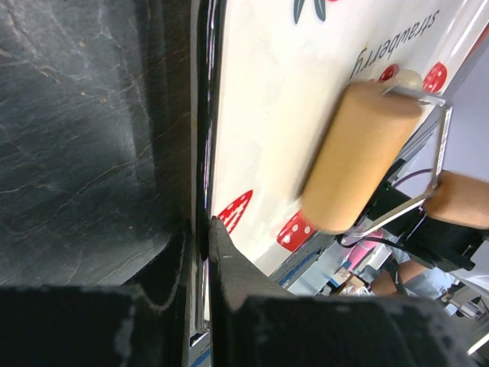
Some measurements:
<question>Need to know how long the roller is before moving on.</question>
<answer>around 3.9 in</answer>
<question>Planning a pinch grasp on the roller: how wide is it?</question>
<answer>1.6 in wide.</answer>
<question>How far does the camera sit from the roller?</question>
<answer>I'd say 7.4 in.</answer>
